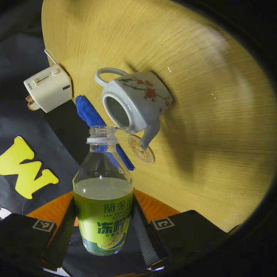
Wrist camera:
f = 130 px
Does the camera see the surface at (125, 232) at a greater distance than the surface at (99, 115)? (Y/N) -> N
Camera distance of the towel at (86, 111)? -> Depth: 38.4 centimetres.
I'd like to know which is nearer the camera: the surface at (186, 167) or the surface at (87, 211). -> Closer: the surface at (87, 211)
